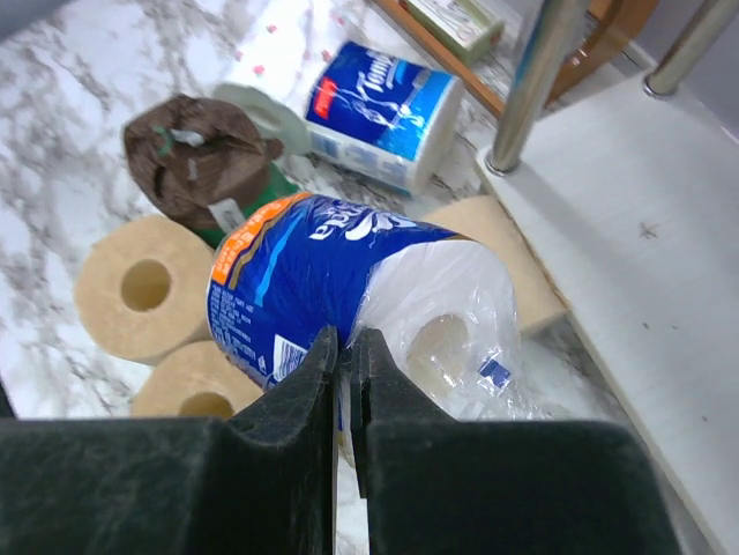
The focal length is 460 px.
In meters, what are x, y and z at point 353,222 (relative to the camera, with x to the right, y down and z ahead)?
(-0.007, -0.022, 0.173)

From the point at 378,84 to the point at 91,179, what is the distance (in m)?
0.34

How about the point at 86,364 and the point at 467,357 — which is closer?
the point at 467,357

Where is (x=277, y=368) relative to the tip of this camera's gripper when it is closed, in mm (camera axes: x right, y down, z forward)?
(-29, 15, 24)

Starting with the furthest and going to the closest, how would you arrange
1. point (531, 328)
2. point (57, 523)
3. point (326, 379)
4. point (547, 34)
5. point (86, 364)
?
point (86, 364)
point (531, 328)
point (547, 34)
point (326, 379)
point (57, 523)

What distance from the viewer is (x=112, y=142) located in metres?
0.51

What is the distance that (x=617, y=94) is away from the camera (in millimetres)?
401

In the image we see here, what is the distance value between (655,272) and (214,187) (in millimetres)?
346

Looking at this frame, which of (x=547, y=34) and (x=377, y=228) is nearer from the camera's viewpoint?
(x=377, y=228)

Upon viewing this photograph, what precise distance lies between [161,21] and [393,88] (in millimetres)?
364

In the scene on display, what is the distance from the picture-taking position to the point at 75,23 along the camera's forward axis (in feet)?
1.85

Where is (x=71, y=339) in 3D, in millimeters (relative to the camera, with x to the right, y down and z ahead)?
(-299, 59, 447)

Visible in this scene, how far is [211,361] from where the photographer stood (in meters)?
0.32

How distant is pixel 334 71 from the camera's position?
0.39 m

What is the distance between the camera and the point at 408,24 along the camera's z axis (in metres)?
0.49

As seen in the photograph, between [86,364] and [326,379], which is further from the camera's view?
[86,364]

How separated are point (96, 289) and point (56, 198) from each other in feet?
0.75

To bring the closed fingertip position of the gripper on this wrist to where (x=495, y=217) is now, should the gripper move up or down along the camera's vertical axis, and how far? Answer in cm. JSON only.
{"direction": "up", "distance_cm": 6.5}

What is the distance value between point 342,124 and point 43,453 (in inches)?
15.05

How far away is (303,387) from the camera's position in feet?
0.30

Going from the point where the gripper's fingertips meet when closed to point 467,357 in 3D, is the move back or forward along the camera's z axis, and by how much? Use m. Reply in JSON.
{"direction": "forward", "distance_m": 0.023}

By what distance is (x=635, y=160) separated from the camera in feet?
1.25

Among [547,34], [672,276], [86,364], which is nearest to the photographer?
[547,34]

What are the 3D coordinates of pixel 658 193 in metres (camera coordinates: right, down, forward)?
(0.237, -0.071, 0.372)

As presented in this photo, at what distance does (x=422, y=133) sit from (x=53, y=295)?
1.319ft

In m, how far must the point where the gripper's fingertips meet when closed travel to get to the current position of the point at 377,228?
0.04

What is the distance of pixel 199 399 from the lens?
0.32 metres
